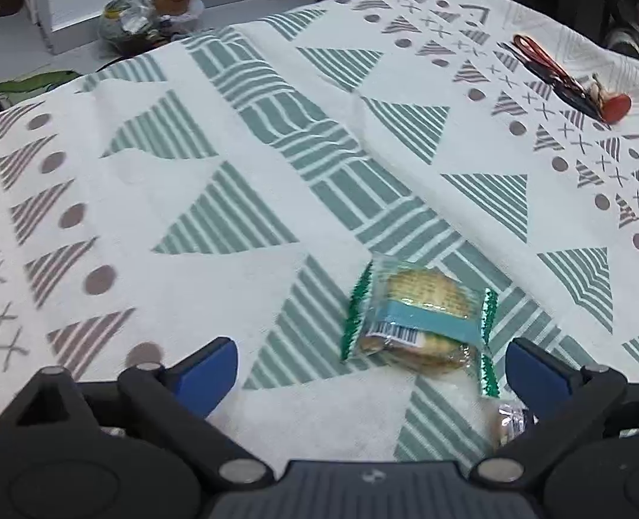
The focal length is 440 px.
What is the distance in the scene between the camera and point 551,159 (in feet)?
1.019

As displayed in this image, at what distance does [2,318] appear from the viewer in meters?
0.181

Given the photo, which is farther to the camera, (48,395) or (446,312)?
(446,312)

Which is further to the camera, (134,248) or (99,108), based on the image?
(99,108)

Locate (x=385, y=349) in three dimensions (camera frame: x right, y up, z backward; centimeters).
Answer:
(3.0, -4.2, -19.8)

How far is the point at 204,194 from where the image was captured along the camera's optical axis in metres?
0.244

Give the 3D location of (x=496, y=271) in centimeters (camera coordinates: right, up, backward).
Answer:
(10.3, -0.8, -24.1)

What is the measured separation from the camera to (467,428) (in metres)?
0.188

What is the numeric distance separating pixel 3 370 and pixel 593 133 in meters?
0.491

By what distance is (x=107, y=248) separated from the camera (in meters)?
0.209

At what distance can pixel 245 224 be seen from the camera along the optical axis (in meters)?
0.237

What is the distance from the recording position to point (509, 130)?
322 mm

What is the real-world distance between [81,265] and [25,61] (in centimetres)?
118.2

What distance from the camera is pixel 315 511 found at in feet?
0.176

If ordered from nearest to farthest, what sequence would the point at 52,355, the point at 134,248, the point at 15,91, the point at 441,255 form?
the point at 52,355
the point at 134,248
the point at 441,255
the point at 15,91

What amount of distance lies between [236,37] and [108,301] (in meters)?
0.253

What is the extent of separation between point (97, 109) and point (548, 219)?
0.320 m

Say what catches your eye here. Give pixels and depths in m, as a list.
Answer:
- red tag (616,107): 0.365 m
- round biscuit pack (417,315): 0.202 m
